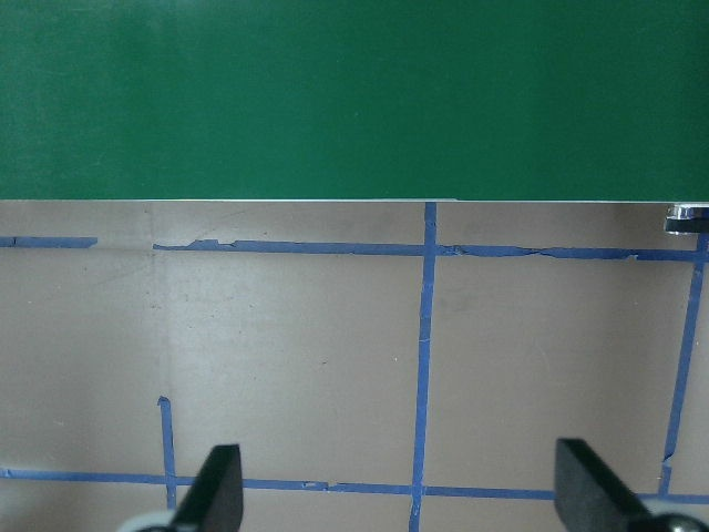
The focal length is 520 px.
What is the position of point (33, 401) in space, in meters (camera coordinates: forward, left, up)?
(0.502, 0.316, -0.133)

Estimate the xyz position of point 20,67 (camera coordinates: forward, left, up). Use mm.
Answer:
(368, 242, 143)

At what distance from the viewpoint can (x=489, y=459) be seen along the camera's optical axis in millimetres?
496

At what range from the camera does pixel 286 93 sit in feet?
1.200

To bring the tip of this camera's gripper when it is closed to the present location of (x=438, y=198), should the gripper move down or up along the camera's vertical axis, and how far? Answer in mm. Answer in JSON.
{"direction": "up", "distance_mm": 106}

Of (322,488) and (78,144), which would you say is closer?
(78,144)

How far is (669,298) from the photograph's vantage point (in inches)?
18.05

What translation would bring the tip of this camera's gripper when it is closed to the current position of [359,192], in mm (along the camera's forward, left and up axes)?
(215, 10, 111)

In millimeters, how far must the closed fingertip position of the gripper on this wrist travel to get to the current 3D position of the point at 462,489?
390

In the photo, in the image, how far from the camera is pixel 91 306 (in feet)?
1.574

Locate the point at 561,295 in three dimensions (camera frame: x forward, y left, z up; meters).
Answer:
(0.461, -0.183, -0.026)

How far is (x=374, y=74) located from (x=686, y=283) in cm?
33.0

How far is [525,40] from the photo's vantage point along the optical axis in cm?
35.4

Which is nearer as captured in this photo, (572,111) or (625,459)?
(572,111)

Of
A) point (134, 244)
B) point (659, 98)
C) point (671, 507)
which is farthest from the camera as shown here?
point (671, 507)

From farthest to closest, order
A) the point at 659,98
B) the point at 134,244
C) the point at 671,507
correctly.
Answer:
the point at 671,507, the point at 134,244, the point at 659,98

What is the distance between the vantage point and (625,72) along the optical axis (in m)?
0.355

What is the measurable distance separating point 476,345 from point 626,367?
13.9 centimetres

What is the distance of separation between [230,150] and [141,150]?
0.218ft

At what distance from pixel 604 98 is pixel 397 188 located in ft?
0.514

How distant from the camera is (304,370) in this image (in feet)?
1.591

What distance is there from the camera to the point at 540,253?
0.454 m

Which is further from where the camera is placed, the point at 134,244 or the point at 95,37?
the point at 134,244

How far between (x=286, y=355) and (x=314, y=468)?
0.119 metres

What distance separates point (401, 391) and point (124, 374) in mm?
265

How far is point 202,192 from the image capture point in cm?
38.1

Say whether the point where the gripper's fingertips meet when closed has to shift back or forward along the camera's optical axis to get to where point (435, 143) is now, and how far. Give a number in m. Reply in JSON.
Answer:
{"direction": "forward", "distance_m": 0.208}
